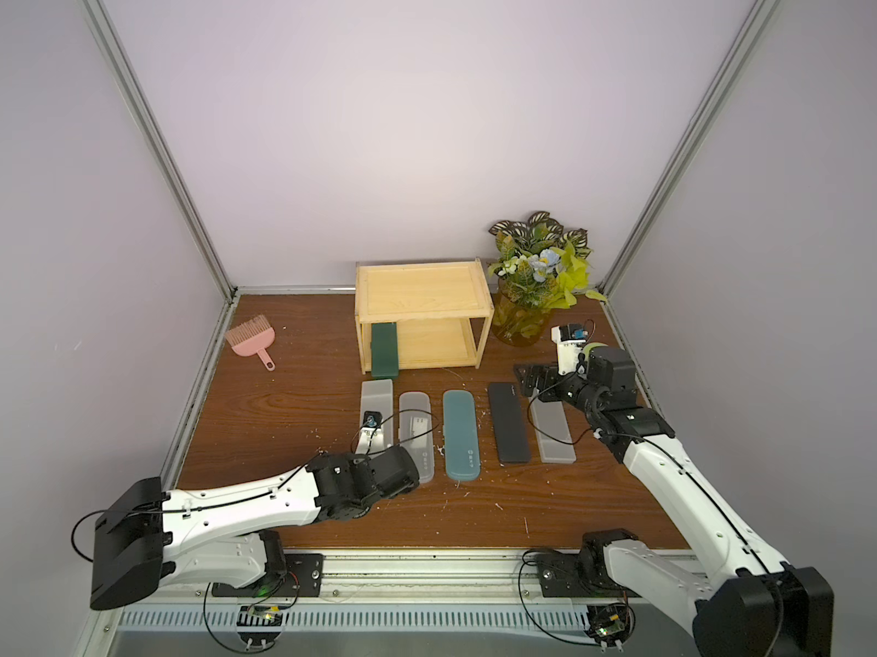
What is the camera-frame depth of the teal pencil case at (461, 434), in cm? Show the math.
True size ≈ 21.7 cm
Edges: (458, 389), (464, 480)
Size in pixels = sqrt((464 - 458)^2 + (480 - 389)^2) = 91 px
Focal length ≈ 400 px
Depth = focal length * true size / size in pixels = 400 * 21.7 / 91 = 95.4 cm
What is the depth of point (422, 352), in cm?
105.6
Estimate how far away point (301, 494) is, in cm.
52.2
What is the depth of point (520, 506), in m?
0.830
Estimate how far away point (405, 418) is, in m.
0.946
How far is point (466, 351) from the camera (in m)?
1.062
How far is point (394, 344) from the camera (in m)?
1.058
